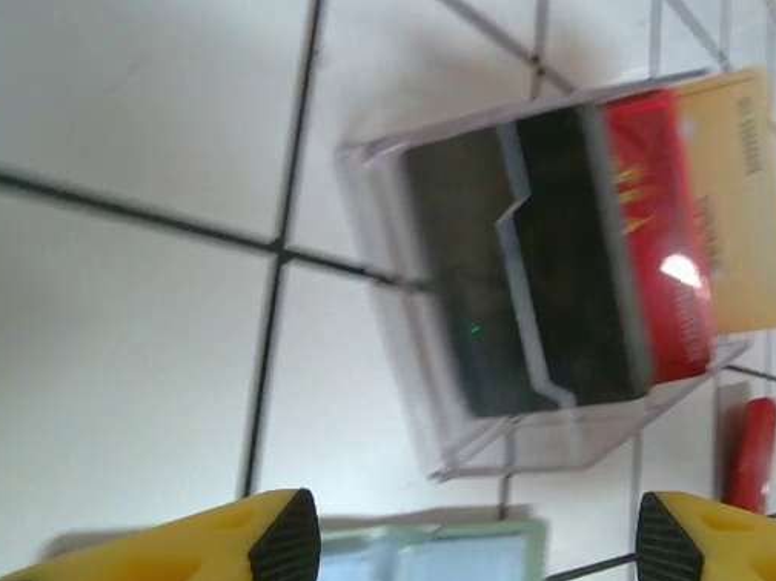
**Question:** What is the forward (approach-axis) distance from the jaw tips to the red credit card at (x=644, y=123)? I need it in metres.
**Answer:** about 0.12 metres

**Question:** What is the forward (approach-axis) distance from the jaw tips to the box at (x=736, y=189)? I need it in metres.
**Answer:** about 0.13 metres

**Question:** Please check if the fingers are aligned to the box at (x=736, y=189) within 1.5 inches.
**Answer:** no

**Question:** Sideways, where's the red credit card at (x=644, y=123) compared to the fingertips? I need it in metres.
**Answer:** right 0.05 metres

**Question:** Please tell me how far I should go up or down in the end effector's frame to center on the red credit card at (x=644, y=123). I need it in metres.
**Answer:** up 0.04 metres

